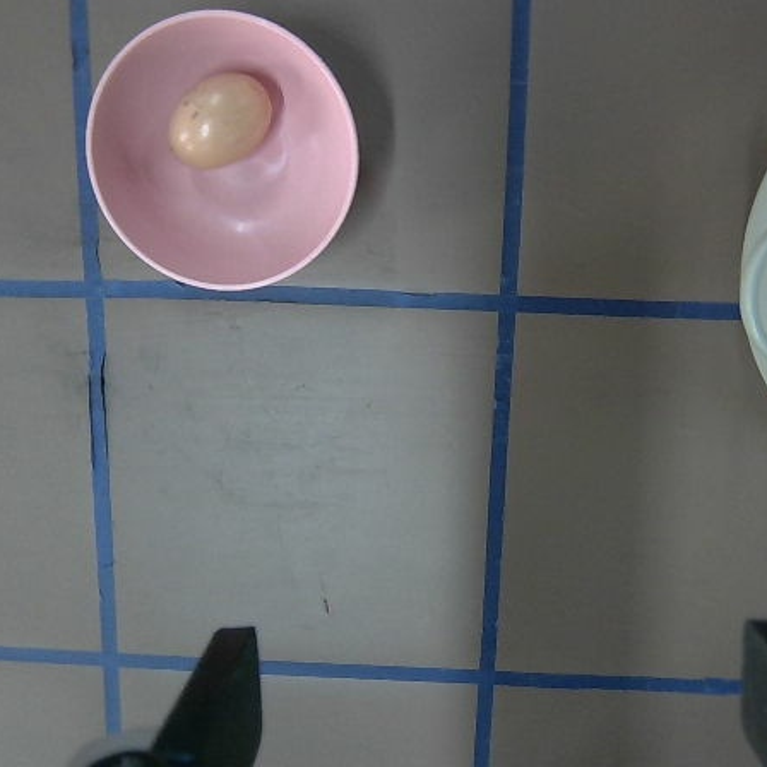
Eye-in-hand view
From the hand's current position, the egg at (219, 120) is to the left.
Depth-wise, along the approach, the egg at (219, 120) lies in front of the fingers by 27.4cm.
